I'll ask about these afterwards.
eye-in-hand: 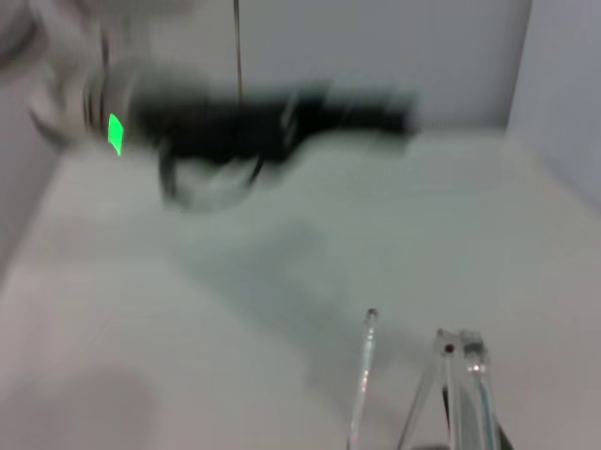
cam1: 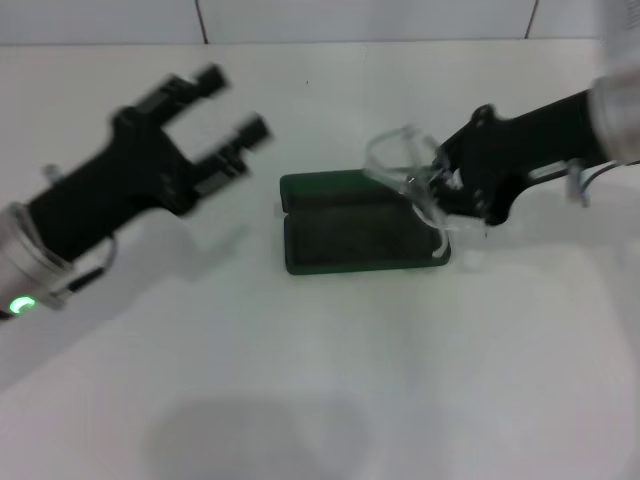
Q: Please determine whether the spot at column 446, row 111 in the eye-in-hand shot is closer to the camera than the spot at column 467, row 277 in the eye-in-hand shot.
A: no
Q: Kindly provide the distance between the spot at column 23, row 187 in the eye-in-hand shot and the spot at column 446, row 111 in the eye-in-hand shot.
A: 61 centimetres
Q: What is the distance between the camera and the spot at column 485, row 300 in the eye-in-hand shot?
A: 46 centimetres
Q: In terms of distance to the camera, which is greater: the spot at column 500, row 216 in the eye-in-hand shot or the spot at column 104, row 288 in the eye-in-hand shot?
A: the spot at column 500, row 216 in the eye-in-hand shot
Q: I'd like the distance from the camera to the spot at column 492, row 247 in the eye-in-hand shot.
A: 53 centimetres
